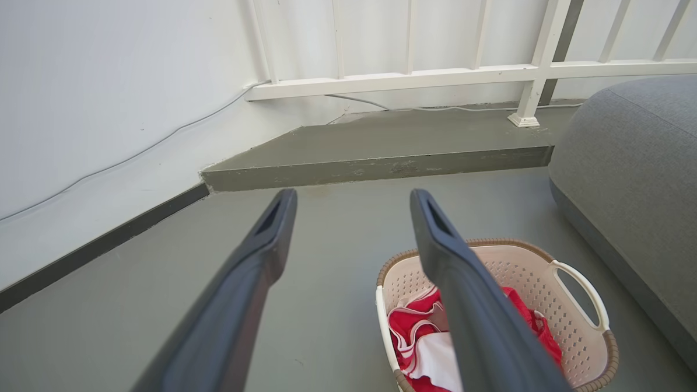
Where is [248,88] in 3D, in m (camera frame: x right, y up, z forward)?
(-0.281, 0.301, 0.775)

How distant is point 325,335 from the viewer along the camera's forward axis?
513mm

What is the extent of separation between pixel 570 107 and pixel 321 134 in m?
0.901

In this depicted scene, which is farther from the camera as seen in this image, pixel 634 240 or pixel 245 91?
pixel 245 91

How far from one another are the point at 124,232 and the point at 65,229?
0.117 meters

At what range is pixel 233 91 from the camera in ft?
2.476

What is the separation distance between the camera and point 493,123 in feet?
3.052

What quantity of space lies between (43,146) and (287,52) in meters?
0.611

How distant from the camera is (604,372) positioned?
331 millimetres

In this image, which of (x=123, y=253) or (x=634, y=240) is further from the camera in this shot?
(x=123, y=253)

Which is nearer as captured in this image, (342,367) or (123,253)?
(342,367)

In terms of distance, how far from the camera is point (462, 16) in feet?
2.672

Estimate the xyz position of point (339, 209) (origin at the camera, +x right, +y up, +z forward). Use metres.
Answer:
(-0.025, -0.034, 0.754)

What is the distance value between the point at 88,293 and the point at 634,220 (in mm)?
1051

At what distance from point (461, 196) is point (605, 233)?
310 mm

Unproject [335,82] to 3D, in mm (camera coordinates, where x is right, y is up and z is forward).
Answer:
(-37, 320, 784)

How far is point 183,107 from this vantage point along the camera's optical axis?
2.222ft

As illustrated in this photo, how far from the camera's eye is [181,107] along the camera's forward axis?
0.676m

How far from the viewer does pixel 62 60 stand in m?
0.479

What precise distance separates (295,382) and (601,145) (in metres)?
0.671

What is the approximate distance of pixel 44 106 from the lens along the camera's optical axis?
48.9 centimetres
